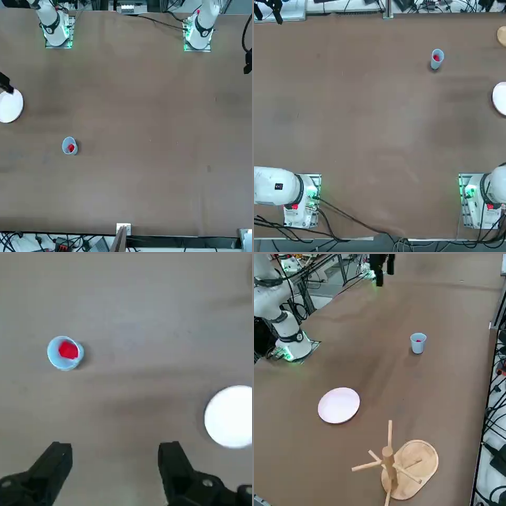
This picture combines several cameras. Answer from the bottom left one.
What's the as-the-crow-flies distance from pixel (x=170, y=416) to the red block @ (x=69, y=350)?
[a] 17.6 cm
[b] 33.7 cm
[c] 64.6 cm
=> b
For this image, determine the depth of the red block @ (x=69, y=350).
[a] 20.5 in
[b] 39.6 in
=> a
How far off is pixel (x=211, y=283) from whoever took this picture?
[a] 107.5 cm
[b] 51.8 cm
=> b
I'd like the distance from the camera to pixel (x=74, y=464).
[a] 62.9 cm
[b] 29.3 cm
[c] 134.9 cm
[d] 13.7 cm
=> a
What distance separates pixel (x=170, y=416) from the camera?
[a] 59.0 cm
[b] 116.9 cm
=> a
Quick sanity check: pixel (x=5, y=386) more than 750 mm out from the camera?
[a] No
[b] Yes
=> a
